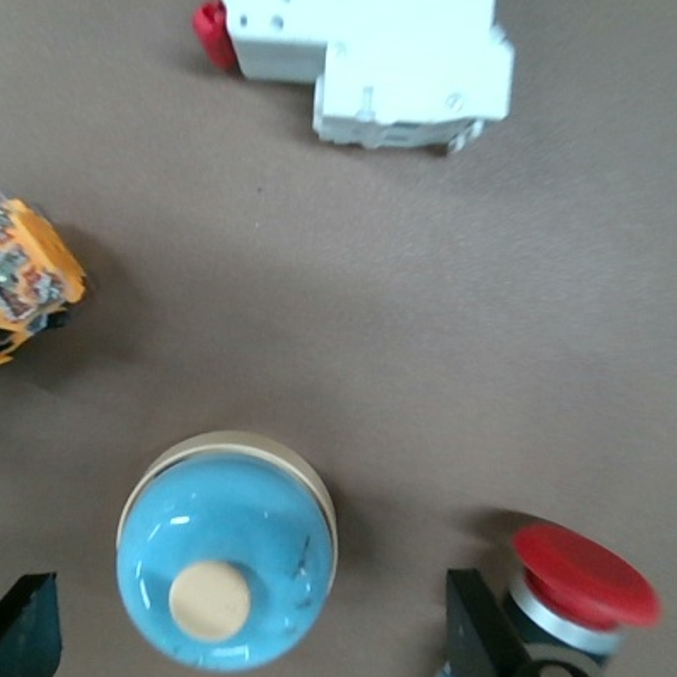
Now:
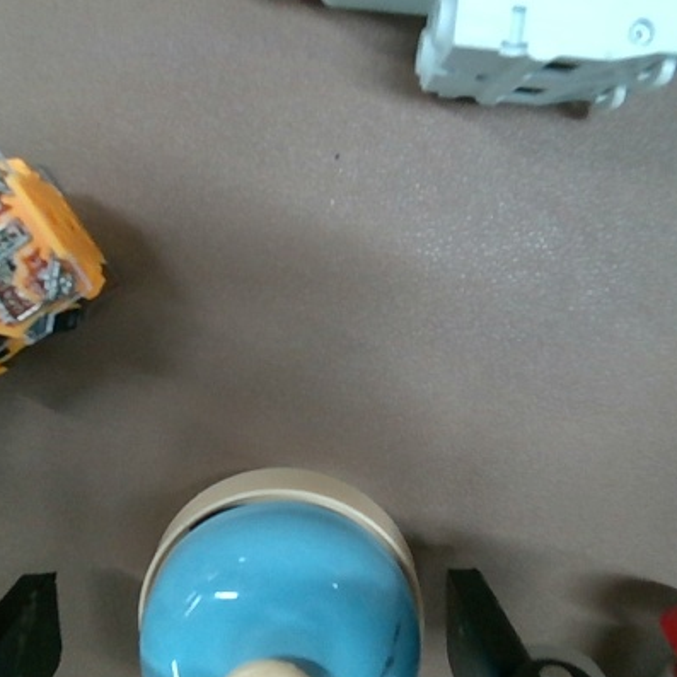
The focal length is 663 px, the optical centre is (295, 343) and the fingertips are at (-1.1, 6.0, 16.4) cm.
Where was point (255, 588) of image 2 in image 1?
[201, 514]
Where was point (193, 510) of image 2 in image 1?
[158, 463]
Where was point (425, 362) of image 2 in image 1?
[333, 345]
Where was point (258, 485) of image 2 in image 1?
[207, 442]
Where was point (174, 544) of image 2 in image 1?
[143, 488]
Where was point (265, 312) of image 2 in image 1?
[209, 310]
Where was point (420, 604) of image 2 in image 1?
[333, 529]
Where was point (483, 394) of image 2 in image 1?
[379, 369]
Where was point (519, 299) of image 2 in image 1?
[403, 294]
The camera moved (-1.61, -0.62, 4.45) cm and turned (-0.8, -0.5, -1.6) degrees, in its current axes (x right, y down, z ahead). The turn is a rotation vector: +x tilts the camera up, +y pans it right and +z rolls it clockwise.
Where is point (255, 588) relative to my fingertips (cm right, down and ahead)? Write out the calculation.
In image 1: (201, 514)
Lens distortion: small
Corrected for the turn = (201, 514) rotated by (0.8, 0.5, 1.6) degrees = (203, 501)
Shift in y = 501 - 588 = -87 px
Pixels from centre = 501 - 343 = 158 px
Depth = (focal length * move down - pixels from centre * move ahead) / shift = (663 * (-0.62) - 158 * 4.45) / (-87) = (-411.06 - 703.1) / (-87) = -1114.16 / (-87) = 12.8 cm
Right of the camera = (x - centre x) * depth / focal length = (255 - 295) * 12.8 / 663 = -0.8 cm
Down from the camera = (y - centre y) * depth / focal length = (588 - 343) * 12.8 / 663 = 4.7 cm
From the fingertips = (right, down, depth) - fingertips = (-0.8, 4.7, 12.8) - (-1.1, 6.0, 16.4) = (0.3, -1.3, -3.6) cm
Would the fingertips close on that exact spot? maybe
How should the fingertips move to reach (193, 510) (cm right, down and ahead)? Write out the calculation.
In image 1: (158, 463)
Lens distortion: small
Corrected for the turn = (158, 463) rotated by (0.8, 0.5, 1.6) degrees = (161, 449)
Shift in y = 449 - 510 = -61 px
Pixels from centre = 449 - 343 = 106 px
Depth = (focal length * move down - pixels from centre * move ahead) / shift = (663 * (-0.62) - 106 * 4.45) / (-61) = (-411.06 - 471.7) / (-61) = -882.76 / (-61) = 14.5 cm
Right of the camera = (x - centre x) * depth / focal length = (193 - 295) * 14.5 / 663 = -2.2 cm
Down from the camera = (y - centre y) * depth / focal length = (510 - 343) * 14.5 / 663 = 3.7 cm
From the fingertips = (right, down, depth) - fingertips = (-2.2, 3.7, 14.5) - (-1.1, 6.0, 16.4) = (-1.1, -2.3, -1.9) cm
Would the fingertips close on that exact spot? no
